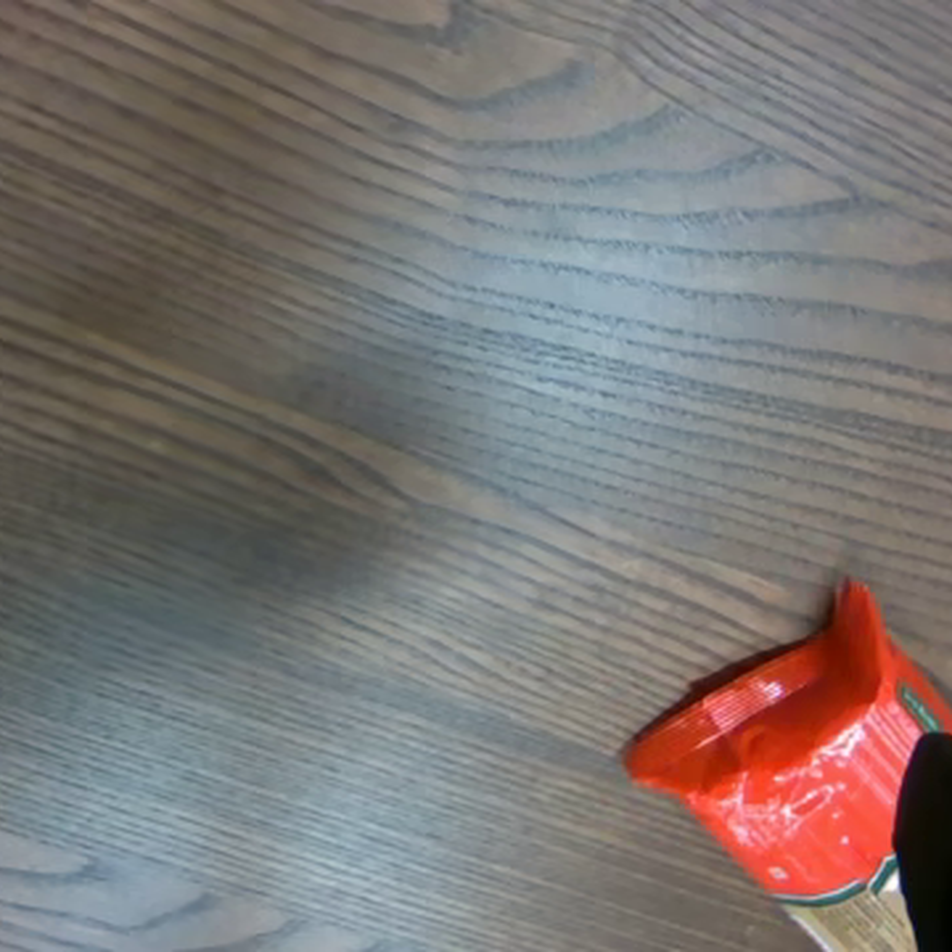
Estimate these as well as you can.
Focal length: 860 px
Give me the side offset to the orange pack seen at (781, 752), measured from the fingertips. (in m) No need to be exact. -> 0.11 to the right
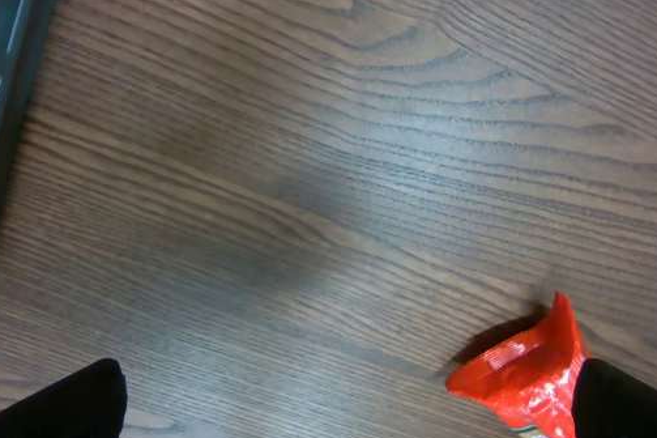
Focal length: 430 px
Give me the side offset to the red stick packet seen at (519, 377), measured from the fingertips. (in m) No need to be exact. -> 0.11 to the right
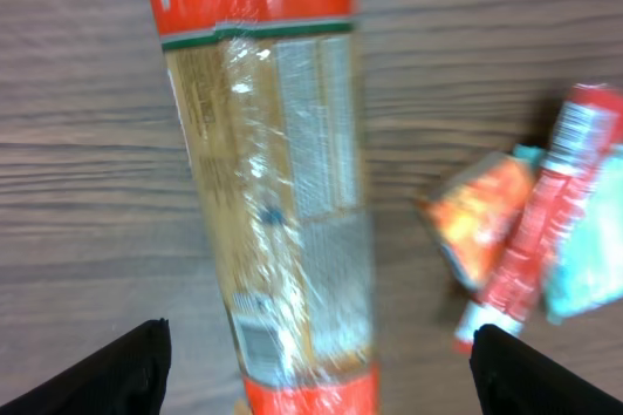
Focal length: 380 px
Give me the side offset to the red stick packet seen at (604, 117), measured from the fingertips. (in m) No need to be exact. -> 0.13 to the right
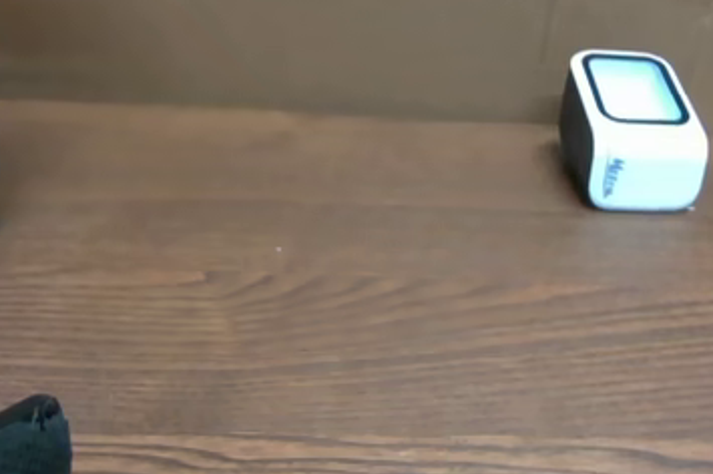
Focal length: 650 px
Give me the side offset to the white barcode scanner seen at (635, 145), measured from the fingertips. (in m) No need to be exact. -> 0.17 to the right
